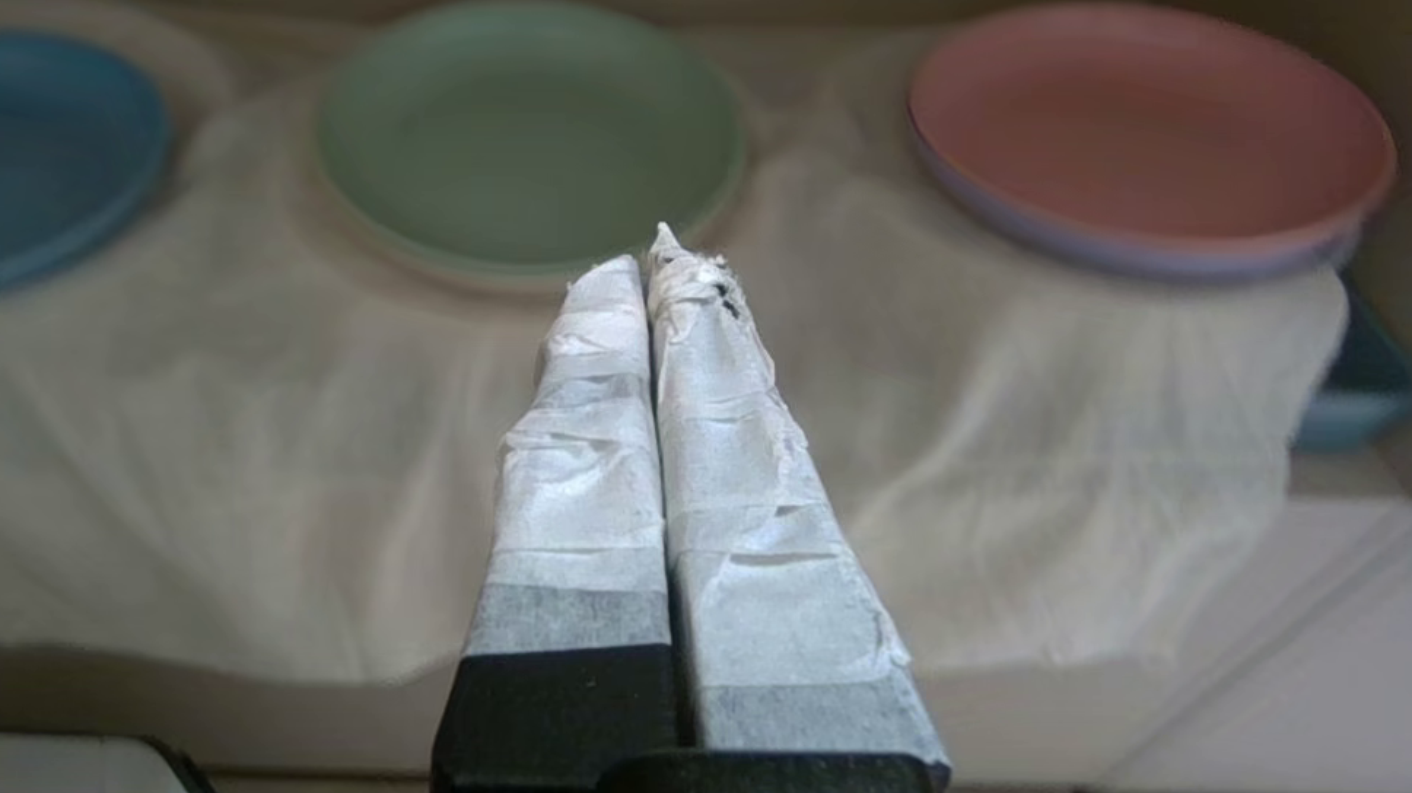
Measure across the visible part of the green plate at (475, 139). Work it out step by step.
Actual size ≈ 19.2 cm
Edges: (317, 139), (744, 139)
Apparent size = 744 - 317 = 427 px
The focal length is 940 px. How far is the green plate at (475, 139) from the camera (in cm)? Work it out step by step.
Distance = focal length · actual size / apparent size = 940 · 19.2 / 427 = 42.3 cm
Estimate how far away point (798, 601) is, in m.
0.08
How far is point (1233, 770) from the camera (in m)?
0.67
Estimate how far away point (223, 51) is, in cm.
51.0
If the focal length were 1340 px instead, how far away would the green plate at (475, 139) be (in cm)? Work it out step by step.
Distance = focal length · actual size / apparent size = 1340 · 19.2 / 427 = 60.3 cm
